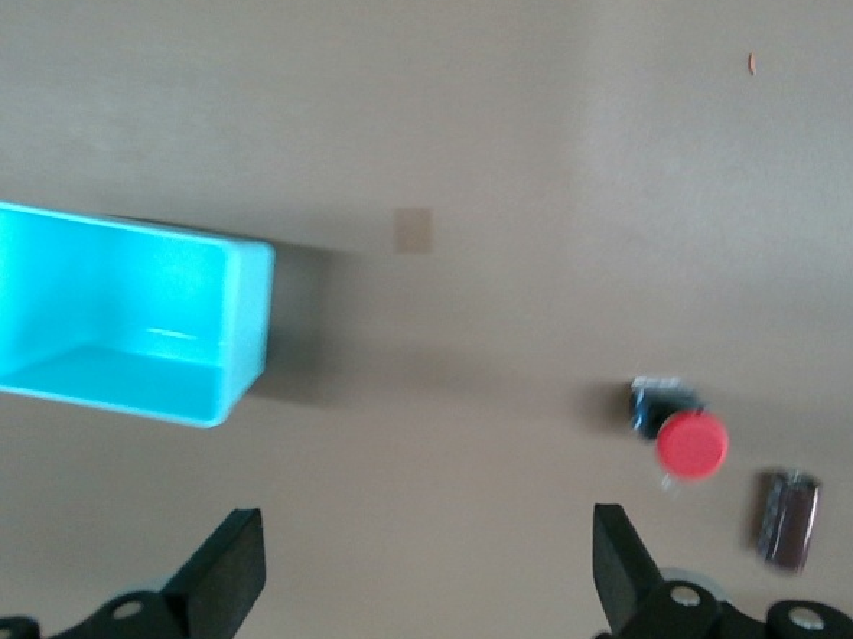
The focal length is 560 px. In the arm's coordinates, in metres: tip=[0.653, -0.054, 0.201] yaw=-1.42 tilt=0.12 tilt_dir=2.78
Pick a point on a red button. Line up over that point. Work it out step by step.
Red button: pixel (694, 437)
Spot straight below the gripper: (469, 338)
Error right in the image ≈ 0.127 m
Error up in the image ≈ -0.037 m
Image right, in the arm's axes = (cos(yaw), sin(yaw)) = (cos(-1.42), sin(-1.42)) = (0.150, -0.989)
Image up, in the arm's axes = (-sin(yaw), cos(yaw)) = (0.989, 0.150)
Move = error right × image right + error up × image up = 0.127 × (0.150, -0.989) + (-0.037) × (0.989, 0.150) = (-0.018, -0.131) m
Goal = tip + move = (0.653, -0.054) + (-0.018, -0.131) = (0.635, -0.185) m
Length of the move = √((-0.018)² + (-0.131)²) = 0.132 m
Lined up before the move (within 0.02 m)? 0.132 ≥ 0.02, so no
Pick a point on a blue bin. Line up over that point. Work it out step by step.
Blue bin: pixel (130, 316)
Spot straight below the gripper: (469, 338)
Error right in the image ≈ -0.235 m
Error up in the image ≈ 0.018 m
Image right, in the arm's axes = (cos(yaw), sin(yaw)) = (cos(-1.42), sin(-1.42)) = (0.150, -0.989)
Image up, in the arm's axes = (-sin(yaw), cos(yaw)) = (0.989, 0.150)
Move = error right × image right + error up × image up = -0.235 × (0.150, -0.989) + 0.018 × (0.989, 0.150) = (-0.017, 0.235) m
Goal = tip + move = (0.653, -0.054) + (-0.017, 0.235) = (0.636, 0.181) m
Length of the move = √((-0.017)² + 0.235²) = 0.236 m
Lined up before the move (within 0.02 m)? 0.236 ≥ 0.02, so no
